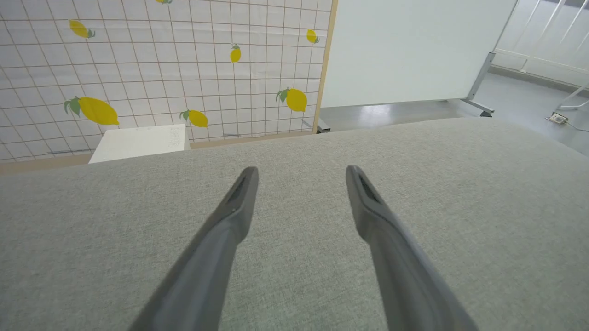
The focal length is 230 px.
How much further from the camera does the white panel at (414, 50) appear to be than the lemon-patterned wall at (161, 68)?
44.9 centimetres
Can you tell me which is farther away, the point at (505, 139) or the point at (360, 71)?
the point at (360, 71)
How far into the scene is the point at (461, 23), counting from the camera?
104.2 centimetres
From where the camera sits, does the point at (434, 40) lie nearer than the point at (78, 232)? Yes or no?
no
